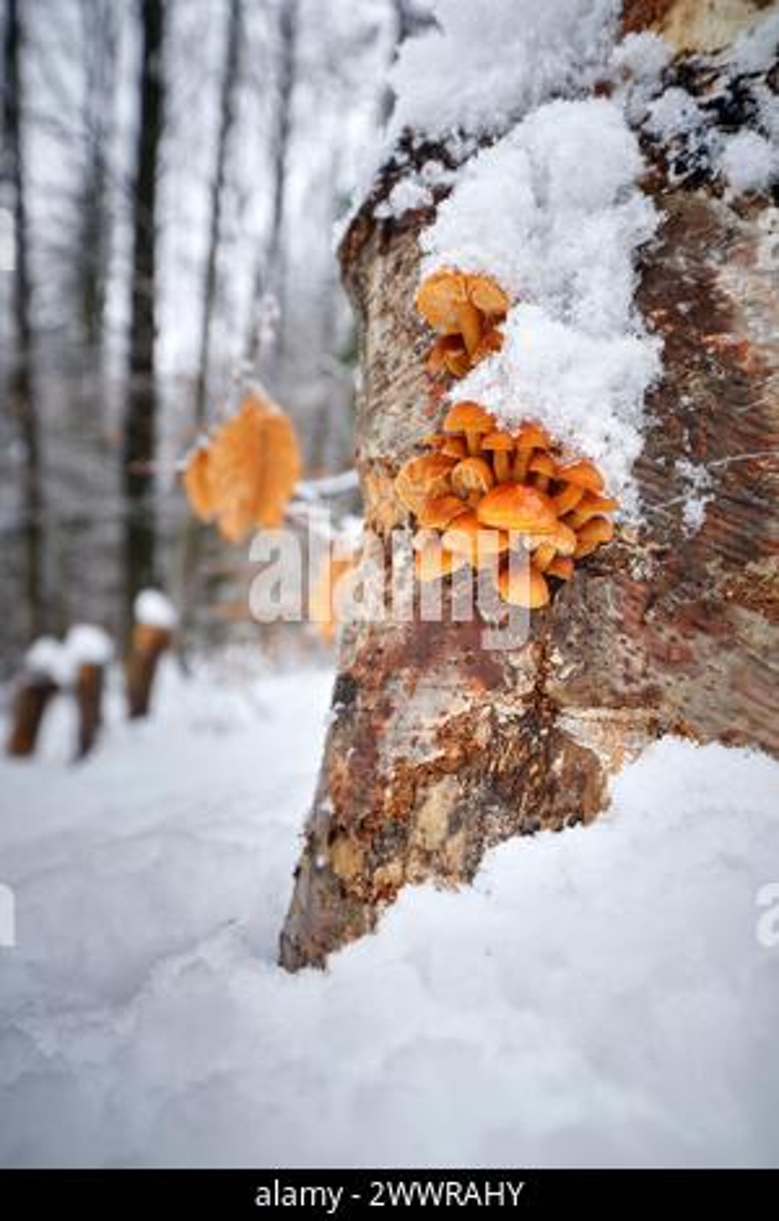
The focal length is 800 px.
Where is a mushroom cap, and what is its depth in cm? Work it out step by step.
Location: (518, 510)
Opposite edges: (479, 502), (556, 518)
Apparent size = sqrt((556 - 479)**2 + (518 - 502)**2) = 79 px
Physical size ~ 4.0 cm
Depth = focal length * physical size / apparent size = 800 * 4.0 / 79 = 40.5 cm
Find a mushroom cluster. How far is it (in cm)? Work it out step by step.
Location: (502, 505)
Opposite edges: (403, 466), (606, 541)
Apparent size = sqrt((606 - 403)**2 + (541 - 466)**2) = 216 px
Physical size ~ 11.5 cm
Depth = focal length * physical size / apparent size = 800 * 11.5 / 216 = 42.6 cm
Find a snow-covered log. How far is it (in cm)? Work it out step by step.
Location: (146, 648)
Opposite edges: (133, 718), (157, 591)
Apparent size = sqrt((157 - 133)**2 + (718 - 591)**2) = 129 px
Physical size ~ 37.1 cm
Depth = focal length * physical size / apparent size = 800 * 37.1 / 129 = 230.1 cm
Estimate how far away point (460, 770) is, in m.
0.478
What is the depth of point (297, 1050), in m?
0.414
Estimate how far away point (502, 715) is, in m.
0.472
